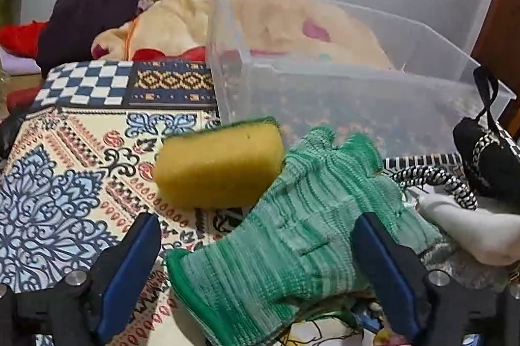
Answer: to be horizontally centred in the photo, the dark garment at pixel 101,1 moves right.
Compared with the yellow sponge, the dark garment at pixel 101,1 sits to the left in the photo.
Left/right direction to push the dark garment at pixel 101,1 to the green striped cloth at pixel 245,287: right.
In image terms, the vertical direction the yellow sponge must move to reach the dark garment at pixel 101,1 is up.
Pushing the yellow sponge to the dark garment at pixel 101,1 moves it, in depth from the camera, farther
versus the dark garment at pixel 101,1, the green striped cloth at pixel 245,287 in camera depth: closer
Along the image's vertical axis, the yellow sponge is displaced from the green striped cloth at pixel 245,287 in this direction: up.
